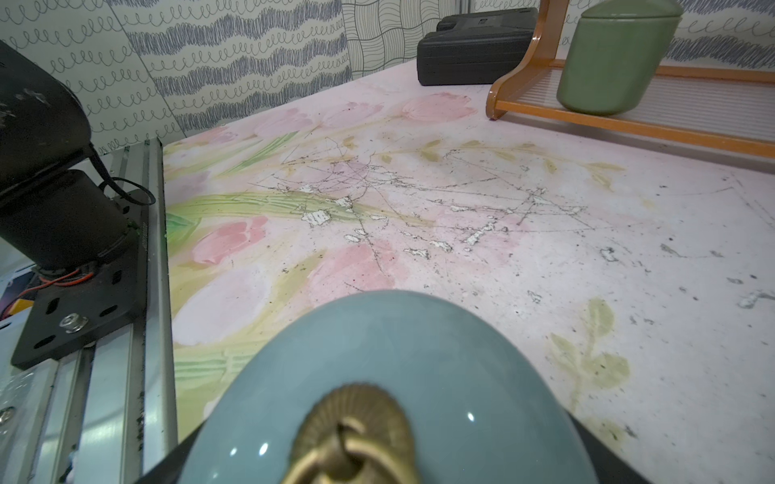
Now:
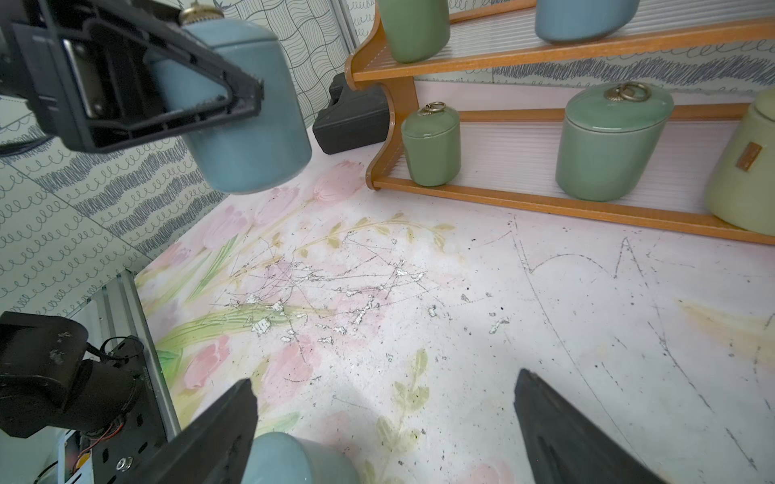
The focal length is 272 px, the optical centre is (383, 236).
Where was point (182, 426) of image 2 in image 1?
[173, 303]
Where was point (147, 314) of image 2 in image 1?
[167, 178]
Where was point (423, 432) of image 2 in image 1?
[630, 433]
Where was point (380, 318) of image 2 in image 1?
[511, 245]
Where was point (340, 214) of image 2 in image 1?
[439, 133]
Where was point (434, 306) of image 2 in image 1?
[610, 249]
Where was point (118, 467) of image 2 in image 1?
[62, 324]
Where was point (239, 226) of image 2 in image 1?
[301, 124]
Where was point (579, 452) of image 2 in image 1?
on the gripper
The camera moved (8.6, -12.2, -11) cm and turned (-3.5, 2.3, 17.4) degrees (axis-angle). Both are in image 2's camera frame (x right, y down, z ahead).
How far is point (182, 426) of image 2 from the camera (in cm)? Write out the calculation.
In image 1: (173, 303)
Lens distortion: small, but non-square pixels can throw off triangulation
Depth ≈ 30.9 cm
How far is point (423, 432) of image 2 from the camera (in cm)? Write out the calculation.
In image 1: (630, 433)
Lens distortion: small, but non-square pixels can throw off triangulation
Depth ≈ 23.6 cm
